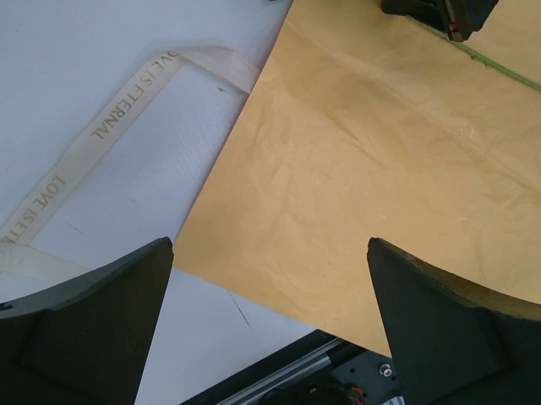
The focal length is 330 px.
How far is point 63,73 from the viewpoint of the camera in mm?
269

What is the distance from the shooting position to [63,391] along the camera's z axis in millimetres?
75

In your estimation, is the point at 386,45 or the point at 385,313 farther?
the point at 386,45

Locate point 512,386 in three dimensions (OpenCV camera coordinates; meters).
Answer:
(0.046, 0.034, 0.063)

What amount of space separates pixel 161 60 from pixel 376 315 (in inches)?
13.21

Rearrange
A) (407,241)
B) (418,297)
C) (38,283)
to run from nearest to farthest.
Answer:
(418,297) → (38,283) → (407,241)

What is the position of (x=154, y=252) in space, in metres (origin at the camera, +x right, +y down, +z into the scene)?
(-0.046, 0.017, 0.127)

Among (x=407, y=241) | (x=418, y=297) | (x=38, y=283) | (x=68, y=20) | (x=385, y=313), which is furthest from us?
(x=407, y=241)

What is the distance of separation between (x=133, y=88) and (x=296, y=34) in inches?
5.89

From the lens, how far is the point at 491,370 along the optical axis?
65mm

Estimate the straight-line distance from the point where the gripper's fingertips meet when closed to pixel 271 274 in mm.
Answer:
191

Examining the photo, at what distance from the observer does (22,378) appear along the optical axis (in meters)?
0.06

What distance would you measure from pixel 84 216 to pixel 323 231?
0.22 meters

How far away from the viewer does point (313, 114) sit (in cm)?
30.9

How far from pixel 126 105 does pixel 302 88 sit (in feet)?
0.51

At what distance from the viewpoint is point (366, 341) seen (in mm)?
373

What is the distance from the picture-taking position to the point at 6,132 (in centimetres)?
26.9

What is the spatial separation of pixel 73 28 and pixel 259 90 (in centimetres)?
15.7

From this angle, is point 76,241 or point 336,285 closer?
point 76,241

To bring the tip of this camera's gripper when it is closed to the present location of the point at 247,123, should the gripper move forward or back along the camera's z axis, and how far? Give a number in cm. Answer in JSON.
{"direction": "forward", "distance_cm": 14.9}

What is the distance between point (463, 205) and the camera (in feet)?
1.20

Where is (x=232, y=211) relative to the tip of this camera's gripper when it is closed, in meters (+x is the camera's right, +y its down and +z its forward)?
(-0.037, -0.014, 0.163)

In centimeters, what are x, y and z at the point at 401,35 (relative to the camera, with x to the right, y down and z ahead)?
(12.2, -16.6, 31.4)

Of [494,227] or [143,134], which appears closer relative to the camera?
[143,134]

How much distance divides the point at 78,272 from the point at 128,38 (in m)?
0.21

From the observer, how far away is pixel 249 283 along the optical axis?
0.33 metres

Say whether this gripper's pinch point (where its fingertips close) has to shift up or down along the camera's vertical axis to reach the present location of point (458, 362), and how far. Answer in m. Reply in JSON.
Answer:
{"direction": "down", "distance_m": 0.019}
